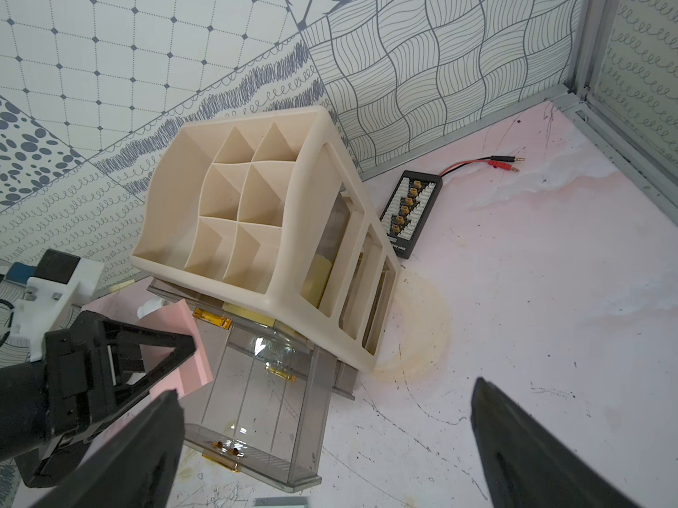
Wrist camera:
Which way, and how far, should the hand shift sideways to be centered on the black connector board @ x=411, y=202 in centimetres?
It comes to 13.9 cm right.
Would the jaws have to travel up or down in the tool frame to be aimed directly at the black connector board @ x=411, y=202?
Shift down.
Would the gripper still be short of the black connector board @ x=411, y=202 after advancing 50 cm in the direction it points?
No
